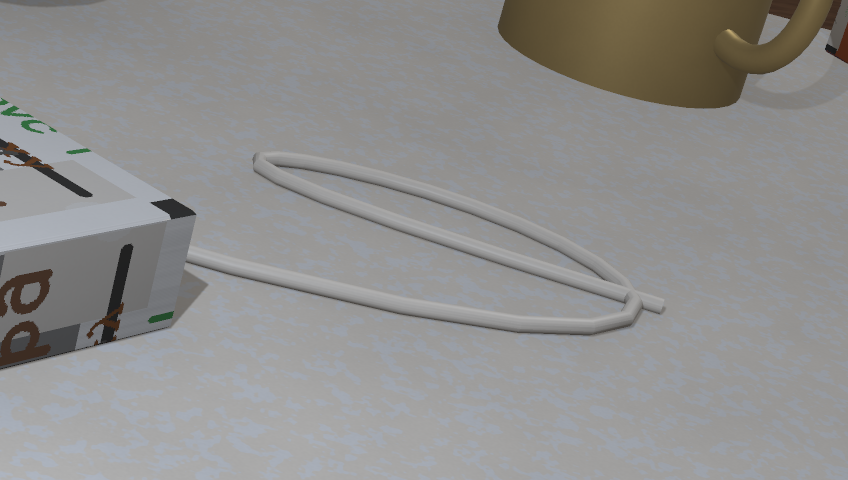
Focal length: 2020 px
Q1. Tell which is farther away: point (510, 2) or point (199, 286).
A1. point (510, 2)

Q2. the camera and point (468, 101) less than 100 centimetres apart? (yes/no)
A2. yes

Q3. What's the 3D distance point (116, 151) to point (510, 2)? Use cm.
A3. 23.2 centimetres

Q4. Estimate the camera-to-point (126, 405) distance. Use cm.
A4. 39.4 centimetres

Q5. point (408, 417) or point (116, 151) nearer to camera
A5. point (408, 417)

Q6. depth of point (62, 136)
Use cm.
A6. 43.9 centimetres

